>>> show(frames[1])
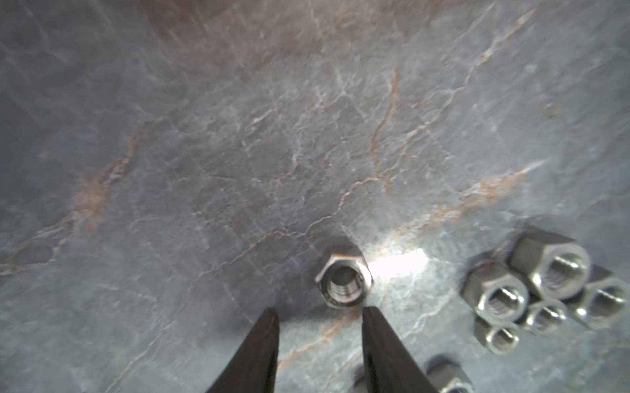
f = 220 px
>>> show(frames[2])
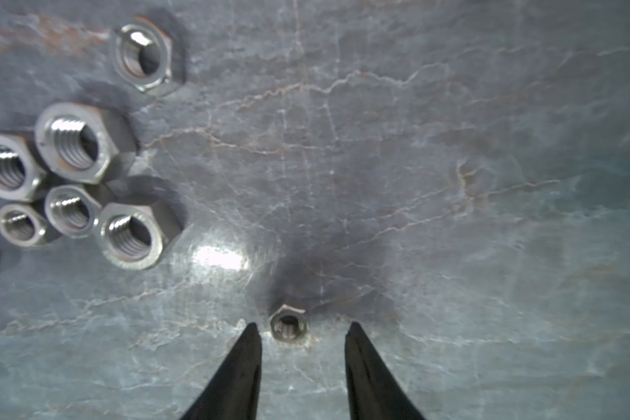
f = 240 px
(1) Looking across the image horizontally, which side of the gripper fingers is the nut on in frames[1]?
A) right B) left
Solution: A
